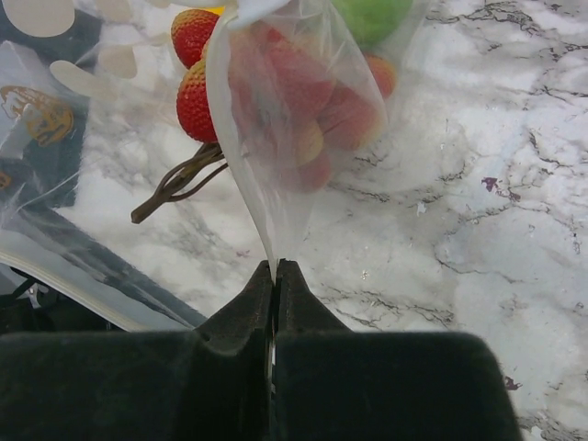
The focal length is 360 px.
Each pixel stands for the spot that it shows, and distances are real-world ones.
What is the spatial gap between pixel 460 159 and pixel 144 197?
0.287 meters

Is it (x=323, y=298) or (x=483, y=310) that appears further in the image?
(x=323, y=298)

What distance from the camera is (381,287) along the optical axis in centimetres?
27.0

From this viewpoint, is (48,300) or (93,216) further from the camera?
(93,216)

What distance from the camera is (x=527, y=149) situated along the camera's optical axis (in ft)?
0.735

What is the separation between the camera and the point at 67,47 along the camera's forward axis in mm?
370

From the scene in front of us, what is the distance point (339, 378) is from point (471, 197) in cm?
24.0

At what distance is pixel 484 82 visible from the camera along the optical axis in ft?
0.755

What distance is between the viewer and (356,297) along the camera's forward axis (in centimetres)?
27.8

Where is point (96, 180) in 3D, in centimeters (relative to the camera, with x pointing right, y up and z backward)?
(-21.4, 4.6, -38.3)

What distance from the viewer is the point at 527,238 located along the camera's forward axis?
229 millimetres

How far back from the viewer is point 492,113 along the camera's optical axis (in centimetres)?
23.0

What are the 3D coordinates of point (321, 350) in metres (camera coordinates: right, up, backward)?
(0.002, -0.011, -0.032)

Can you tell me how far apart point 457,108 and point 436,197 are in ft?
0.198

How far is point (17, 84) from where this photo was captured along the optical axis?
1.265 feet

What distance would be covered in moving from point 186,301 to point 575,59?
351mm

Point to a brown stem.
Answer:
(175,179)

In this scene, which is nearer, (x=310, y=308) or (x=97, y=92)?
(x=310, y=308)
